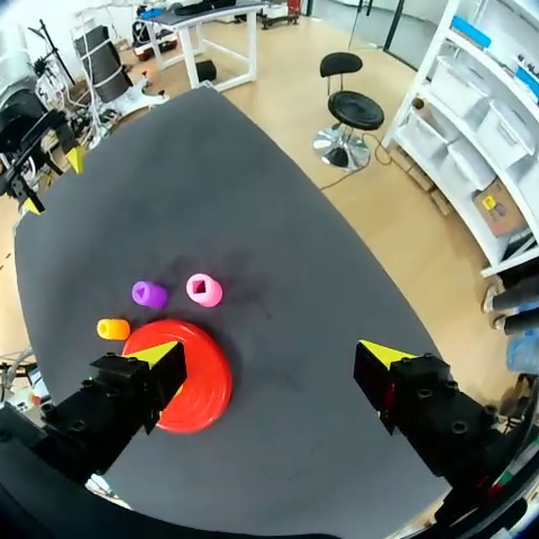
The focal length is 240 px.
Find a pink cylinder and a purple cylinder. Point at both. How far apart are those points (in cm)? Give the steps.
Pink cylinder: at (203, 289), depth ≈ 29.5 cm
Purple cylinder: at (148, 294), depth ≈ 27.5 cm
Gap across the image ≈ 7.3 cm
Depth gap = 29.5 - 27.5 = 2.0 cm
Total distance = sqrt(gap across the image^2 + depth gap^2) = sqrt(7.3^2 + 2.0^2) = 7.6 cm
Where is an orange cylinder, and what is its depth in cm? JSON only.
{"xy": [110, 328], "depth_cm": 26.2}
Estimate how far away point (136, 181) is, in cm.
38.4
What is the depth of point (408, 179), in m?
1.28
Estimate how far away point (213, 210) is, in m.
0.37
